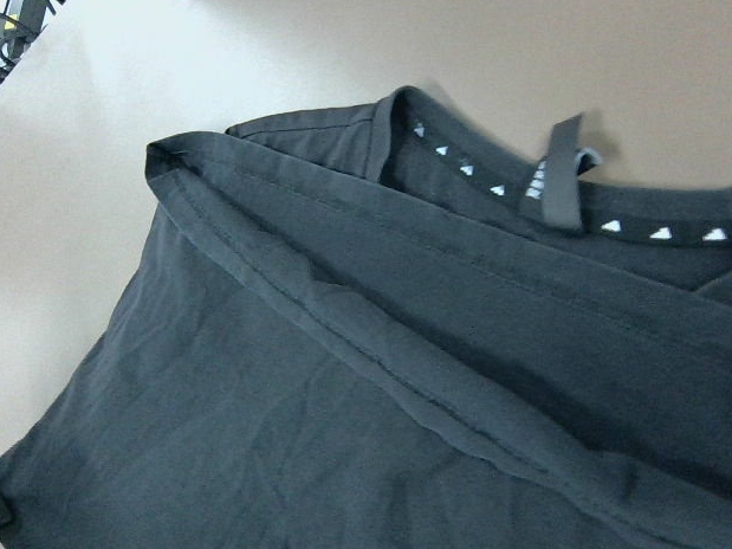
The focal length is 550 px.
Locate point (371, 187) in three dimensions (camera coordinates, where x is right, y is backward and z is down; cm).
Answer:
(0.3, -30.1, -4.8)

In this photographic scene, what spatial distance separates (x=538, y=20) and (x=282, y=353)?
0.740 ft

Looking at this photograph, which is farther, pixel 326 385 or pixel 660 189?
pixel 326 385

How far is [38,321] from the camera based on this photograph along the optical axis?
519 mm

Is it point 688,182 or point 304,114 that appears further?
point 304,114

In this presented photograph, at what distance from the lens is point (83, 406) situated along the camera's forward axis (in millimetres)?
431

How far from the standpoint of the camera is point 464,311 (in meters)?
0.259

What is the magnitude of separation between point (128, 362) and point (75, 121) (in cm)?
27.9

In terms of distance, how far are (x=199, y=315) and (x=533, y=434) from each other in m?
0.240

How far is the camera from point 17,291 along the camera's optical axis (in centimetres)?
55.3

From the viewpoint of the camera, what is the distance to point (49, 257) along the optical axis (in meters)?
0.526

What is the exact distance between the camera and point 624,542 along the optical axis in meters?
0.204

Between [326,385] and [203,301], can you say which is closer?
[326,385]

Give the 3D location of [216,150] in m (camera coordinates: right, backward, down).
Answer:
(-0.105, -0.386, -0.087)

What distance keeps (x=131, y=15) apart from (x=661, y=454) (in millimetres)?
546

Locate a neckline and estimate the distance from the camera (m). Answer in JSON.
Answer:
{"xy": [564, 219], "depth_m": 0.235}

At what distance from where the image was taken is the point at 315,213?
1.066 ft

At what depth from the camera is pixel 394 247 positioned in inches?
11.33
